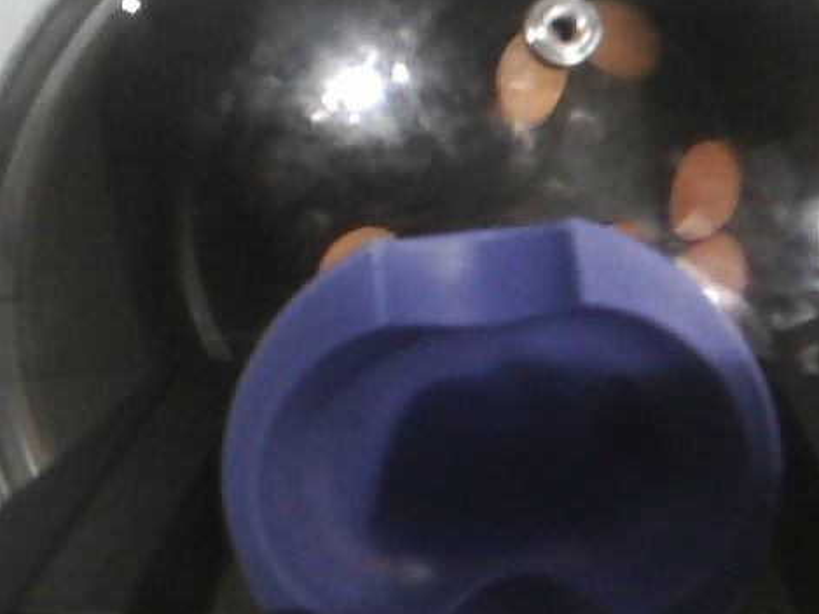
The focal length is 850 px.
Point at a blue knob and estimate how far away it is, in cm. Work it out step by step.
Pixel: (503, 443)
Endpoints: (224, 454), (779, 454)
Size in the image = 779 - 224 = 555 px
True size ~ 5.7 cm
Depth = focal length * true size / size in the image = 850 * 5.7 / 555 = 8.7 cm
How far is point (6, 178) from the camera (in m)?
0.14
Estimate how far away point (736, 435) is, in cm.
8.9
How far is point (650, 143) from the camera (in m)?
0.23
